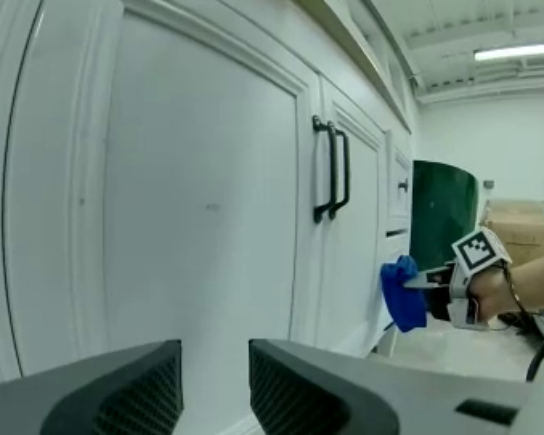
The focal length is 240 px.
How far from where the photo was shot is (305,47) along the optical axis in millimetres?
275

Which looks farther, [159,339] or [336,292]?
[336,292]

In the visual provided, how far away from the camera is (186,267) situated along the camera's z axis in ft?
0.519

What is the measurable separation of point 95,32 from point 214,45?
0.314 ft

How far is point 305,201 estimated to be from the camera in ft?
0.892

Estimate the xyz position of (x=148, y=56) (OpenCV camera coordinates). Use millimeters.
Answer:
(-76, -108, 129)

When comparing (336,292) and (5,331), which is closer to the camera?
(5,331)

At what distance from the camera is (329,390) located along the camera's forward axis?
0.067 metres

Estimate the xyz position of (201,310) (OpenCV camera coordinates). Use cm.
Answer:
(-5.1, 7.1, 16.9)

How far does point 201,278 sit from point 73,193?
104mm

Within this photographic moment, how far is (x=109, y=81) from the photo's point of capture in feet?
0.359

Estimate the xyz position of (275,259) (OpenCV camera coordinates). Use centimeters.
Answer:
(0.4, 4.1, 23.6)

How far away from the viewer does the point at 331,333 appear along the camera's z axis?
0.355 metres

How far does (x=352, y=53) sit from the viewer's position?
0.389 m

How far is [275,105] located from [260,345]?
214 mm

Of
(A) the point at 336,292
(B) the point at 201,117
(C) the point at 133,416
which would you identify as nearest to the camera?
(C) the point at 133,416

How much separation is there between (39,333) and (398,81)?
433.7 cm

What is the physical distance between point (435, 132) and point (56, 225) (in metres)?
5.380

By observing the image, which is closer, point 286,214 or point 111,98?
point 111,98

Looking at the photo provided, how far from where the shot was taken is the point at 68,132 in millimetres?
92

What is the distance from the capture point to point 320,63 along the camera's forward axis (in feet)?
0.998

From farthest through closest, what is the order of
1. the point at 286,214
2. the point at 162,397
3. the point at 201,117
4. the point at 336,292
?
1. the point at 336,292
2. the point at 286,214
3. the point at 201,117
4. the point at 162,397

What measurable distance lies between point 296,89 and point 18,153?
0.261 m
